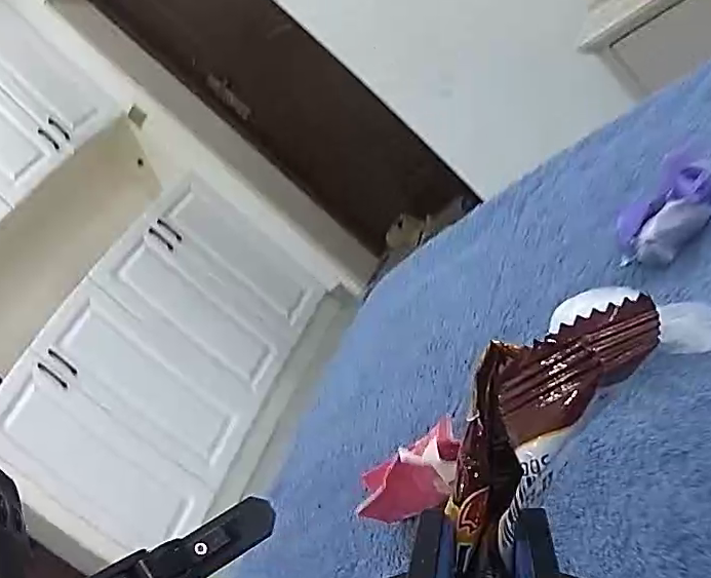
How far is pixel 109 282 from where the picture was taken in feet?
7.395

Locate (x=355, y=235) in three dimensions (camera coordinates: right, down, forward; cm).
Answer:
(-0.3, -24.7, 293.2)

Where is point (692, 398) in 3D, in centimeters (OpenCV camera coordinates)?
(13.9, 4.4, 23.2)

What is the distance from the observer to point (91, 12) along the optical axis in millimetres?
2509

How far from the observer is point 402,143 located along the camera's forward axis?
8.174ft

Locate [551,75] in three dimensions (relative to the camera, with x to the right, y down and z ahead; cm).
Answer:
(46.1, -54.0, 145.0)

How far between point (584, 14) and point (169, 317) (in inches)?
69.39

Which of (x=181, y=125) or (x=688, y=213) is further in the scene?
(x=181, y=125)

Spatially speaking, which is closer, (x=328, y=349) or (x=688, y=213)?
(x=688, y=213)

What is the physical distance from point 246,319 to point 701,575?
2.449 metres

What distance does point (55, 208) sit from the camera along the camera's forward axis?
7.854 feet

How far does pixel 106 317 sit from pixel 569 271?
2082 mm

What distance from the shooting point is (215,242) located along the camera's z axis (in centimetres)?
261.5

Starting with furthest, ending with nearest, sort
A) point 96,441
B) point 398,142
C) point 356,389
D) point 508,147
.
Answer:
point 398,142 → point 96,441 → point 508,147 → point 356,389

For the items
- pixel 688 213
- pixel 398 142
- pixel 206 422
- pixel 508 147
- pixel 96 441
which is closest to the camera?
pixel 688 213

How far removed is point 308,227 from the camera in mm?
2791

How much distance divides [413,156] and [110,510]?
1.740 meters

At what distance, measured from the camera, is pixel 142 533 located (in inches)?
76.07

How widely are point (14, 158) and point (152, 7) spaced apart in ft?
2.849

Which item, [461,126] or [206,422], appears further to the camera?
[206,422]

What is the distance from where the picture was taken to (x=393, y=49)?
1595 millimetres

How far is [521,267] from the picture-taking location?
45.3cm

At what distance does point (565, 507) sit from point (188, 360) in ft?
7.197
